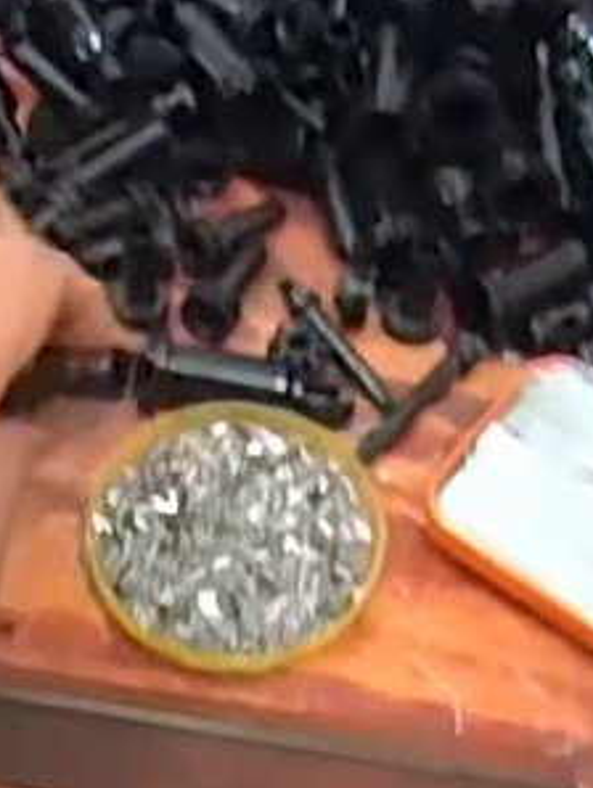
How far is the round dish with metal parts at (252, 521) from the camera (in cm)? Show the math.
Opposite edges: (81, 537), (386, 537)
True span ~ 8.8 cm
Span in pixels = 386 - 81 = 305 px
Focal length ~ 1570 px
Depth = focal length * true span / span in pixels = 1570 * 8.8 / 305 = 45.3 cm
